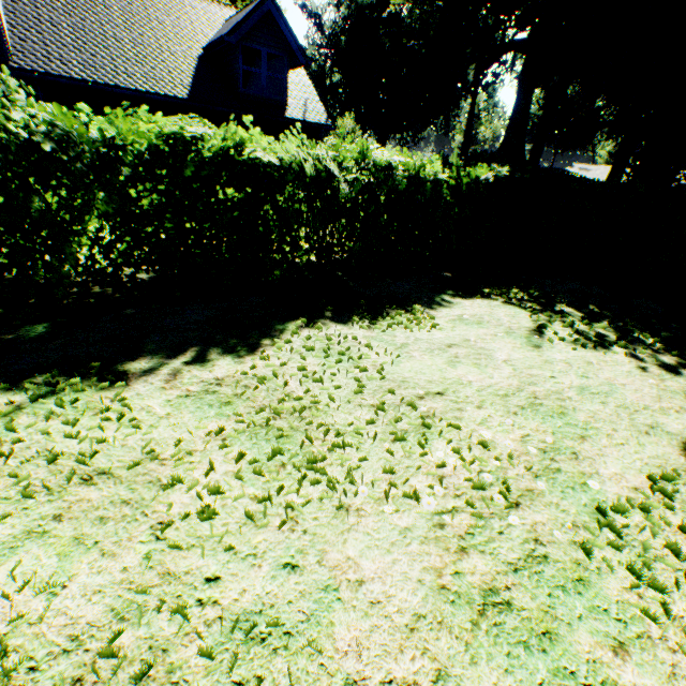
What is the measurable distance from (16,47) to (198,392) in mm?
13353

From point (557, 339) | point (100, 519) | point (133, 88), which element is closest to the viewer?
point (100, 519)

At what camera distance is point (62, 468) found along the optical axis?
2506 mm

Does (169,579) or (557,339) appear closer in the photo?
(169,579)

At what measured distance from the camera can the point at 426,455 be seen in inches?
111

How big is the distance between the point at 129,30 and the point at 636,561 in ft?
60.1

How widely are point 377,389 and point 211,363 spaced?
1814 millimetres

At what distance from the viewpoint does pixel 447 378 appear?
12.6 ft

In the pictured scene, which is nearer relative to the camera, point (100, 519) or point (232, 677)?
point (232, 677)

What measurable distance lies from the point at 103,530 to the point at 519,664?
8.09ft

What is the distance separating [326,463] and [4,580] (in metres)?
1.97

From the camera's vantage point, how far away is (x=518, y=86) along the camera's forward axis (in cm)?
3319

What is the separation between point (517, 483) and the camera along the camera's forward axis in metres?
2.65

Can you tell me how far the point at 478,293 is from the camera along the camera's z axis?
6699 mm

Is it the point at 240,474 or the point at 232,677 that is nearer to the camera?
the point at 232,677

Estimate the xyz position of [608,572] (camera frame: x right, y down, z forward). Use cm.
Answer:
(165, 143, 213)

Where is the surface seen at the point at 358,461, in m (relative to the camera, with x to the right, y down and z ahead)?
(0.13, 0.96, 2.77)

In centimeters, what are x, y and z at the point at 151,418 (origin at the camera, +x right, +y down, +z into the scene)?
(-169, 67, 302)

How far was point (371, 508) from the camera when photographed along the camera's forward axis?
7.97ft

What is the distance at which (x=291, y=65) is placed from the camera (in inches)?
550

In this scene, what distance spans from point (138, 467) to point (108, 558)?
69cm

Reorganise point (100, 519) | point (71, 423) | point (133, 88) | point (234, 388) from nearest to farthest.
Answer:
1. point (100, 519)
2. point (71, 423)
3. point (234, 388)
4. point (133, 88)

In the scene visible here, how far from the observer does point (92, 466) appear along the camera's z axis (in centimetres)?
256
